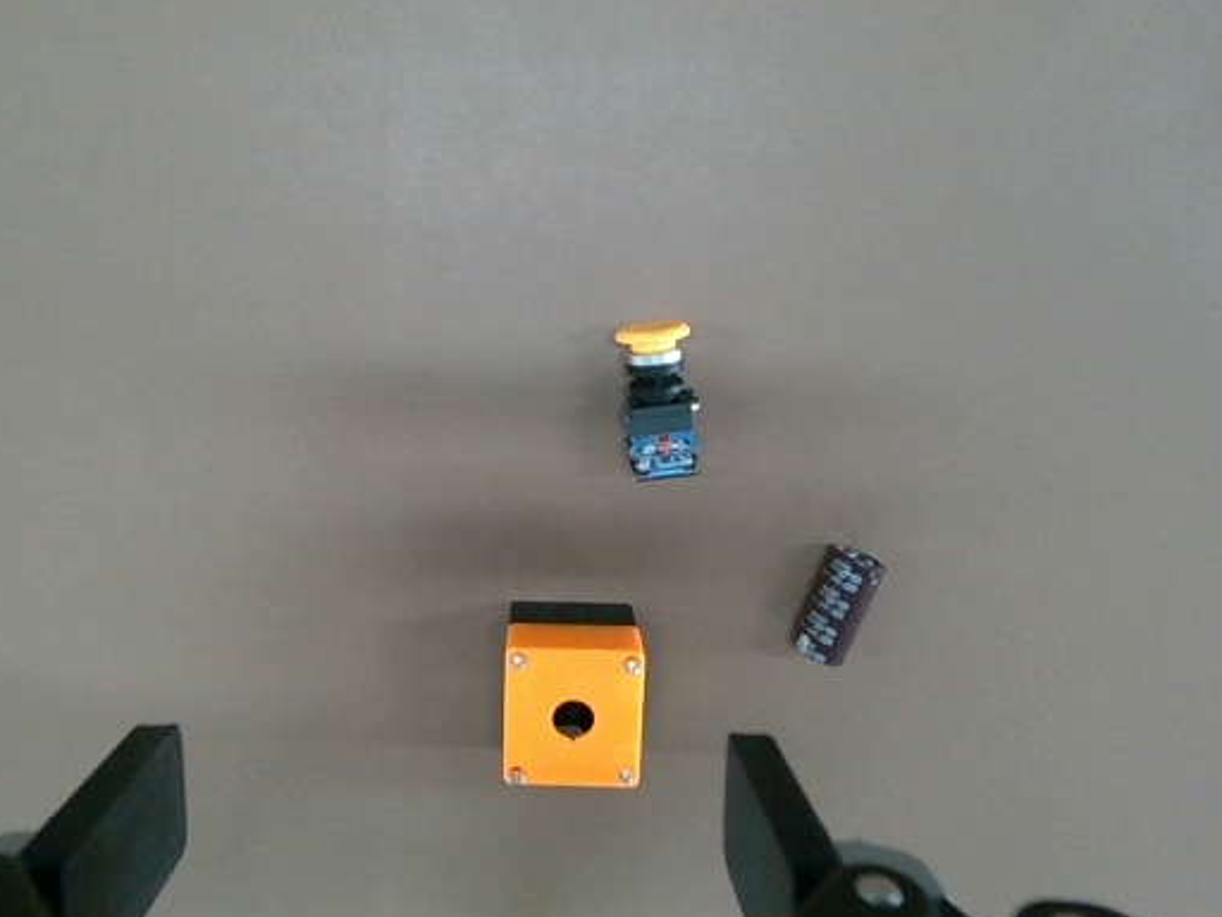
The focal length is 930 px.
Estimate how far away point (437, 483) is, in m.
0.519
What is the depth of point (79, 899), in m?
0.116
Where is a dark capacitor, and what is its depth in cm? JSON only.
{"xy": [841, 602], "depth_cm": 50.3}
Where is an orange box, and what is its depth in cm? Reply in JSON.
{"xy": [571, 693], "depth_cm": 47.6}
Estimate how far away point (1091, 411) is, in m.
0.501
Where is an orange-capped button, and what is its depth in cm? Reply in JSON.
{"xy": [659, 404], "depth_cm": 48.0}
